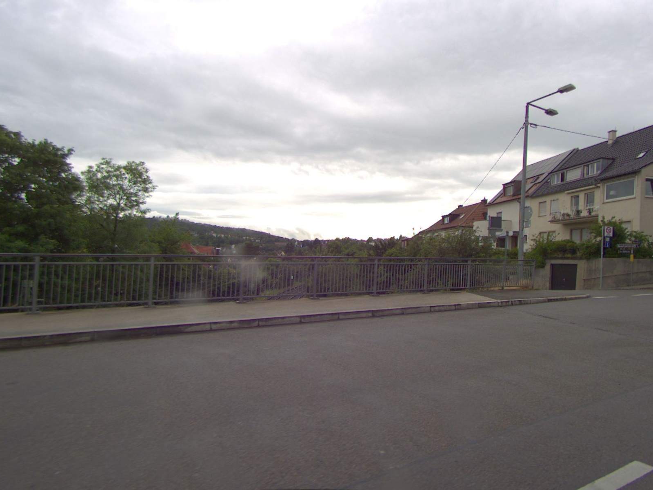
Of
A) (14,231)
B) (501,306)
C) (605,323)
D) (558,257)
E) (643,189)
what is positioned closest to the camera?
(605,323)

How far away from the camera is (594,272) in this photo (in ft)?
90.4

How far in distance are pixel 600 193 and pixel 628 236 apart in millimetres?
6483

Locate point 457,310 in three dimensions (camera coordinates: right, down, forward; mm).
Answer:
(3519, 1714, 10986)

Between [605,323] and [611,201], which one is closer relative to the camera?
[605,323]

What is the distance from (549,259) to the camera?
3164cm

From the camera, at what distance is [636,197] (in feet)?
96.0

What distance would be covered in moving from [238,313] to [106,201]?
2784 centimetres

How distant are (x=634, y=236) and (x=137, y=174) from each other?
116 ft

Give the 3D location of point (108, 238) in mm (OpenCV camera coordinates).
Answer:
(-19473, -538, 35167)

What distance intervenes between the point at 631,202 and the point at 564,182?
9561mm

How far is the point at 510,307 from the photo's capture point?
11.7 meters

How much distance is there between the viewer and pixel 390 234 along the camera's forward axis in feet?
82.7

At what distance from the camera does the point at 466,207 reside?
200 feet

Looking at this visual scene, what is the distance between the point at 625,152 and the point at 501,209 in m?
14.3

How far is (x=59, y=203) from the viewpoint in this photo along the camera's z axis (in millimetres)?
24540

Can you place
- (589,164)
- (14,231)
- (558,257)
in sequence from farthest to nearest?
(589,164) → (558,257) → (14,231)

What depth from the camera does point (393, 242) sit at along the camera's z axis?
83.0ft

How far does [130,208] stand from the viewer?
32782 mm

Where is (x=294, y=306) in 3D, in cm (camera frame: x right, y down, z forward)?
(-82, 146, 996)

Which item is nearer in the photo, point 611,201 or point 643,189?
point 611,201

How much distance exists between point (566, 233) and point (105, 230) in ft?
130
